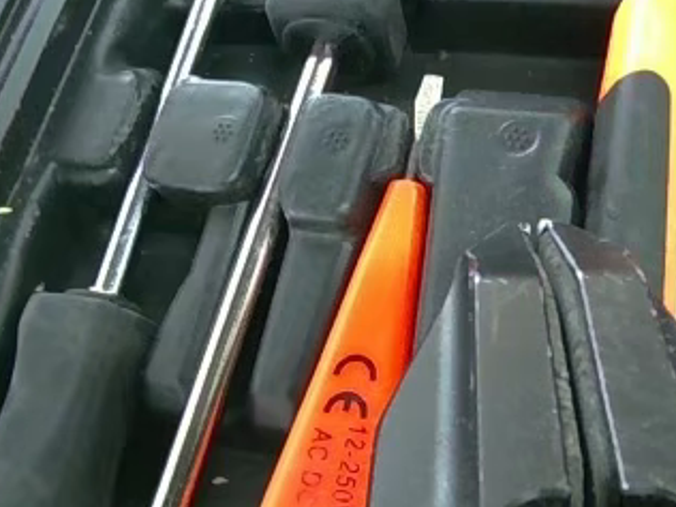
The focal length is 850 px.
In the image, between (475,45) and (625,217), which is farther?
(475,45)

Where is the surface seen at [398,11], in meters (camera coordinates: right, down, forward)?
(0.010, -0.040, 0.137)

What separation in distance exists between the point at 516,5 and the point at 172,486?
0.291 ft

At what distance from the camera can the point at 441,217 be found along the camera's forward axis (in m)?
0.115

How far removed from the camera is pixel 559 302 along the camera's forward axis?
0.252 feet

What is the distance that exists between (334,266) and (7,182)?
0.179ft

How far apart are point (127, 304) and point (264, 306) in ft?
0.067

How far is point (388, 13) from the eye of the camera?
0.136 meters

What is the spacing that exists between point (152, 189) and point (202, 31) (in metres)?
0.031

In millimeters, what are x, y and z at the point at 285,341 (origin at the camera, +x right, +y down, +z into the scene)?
(-7, 12, 121)

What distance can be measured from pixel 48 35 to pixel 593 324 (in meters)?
0.110

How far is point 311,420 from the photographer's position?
0.111 m

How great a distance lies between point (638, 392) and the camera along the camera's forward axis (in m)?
0.063

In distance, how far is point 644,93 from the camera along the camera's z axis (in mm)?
112

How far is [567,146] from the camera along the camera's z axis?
11.4 centimetres

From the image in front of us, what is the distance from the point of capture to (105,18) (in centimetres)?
15.1

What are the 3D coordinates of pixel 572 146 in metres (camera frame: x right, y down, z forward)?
(0.033, -0.015, 0.115)

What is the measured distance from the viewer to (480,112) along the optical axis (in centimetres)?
12.0

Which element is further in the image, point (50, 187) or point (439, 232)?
point (50, 187)

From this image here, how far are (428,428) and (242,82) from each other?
85 mm

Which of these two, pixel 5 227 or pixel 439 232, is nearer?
pixel 439 232
